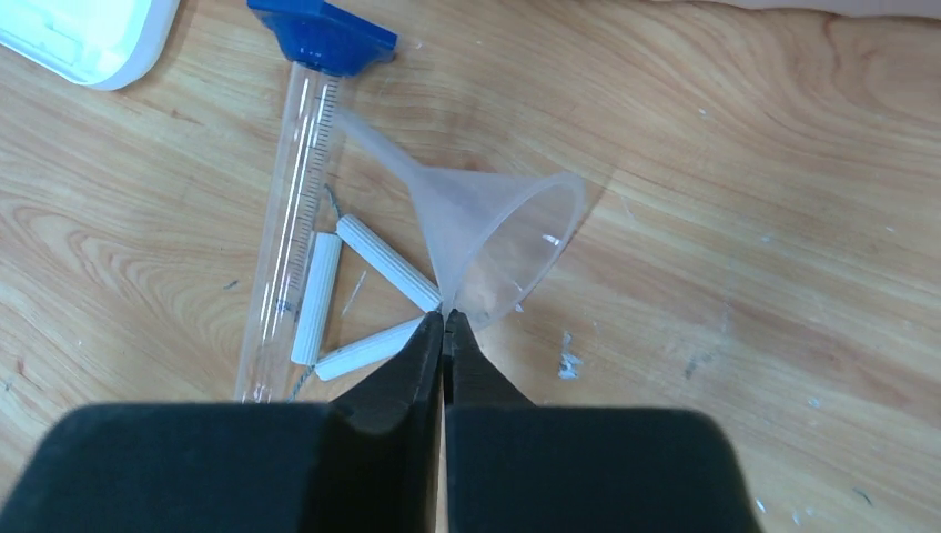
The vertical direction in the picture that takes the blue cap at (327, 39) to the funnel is down.
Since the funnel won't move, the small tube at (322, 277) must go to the right in the image to meet it.
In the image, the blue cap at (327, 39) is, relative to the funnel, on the left.
